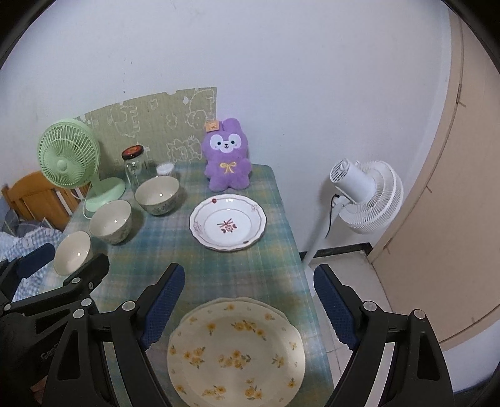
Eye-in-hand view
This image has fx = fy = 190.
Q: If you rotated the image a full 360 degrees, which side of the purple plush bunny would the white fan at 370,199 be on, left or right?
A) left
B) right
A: B
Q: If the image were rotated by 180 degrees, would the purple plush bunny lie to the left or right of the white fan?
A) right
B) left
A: A
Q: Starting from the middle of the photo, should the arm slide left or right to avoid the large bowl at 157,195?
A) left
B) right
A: B
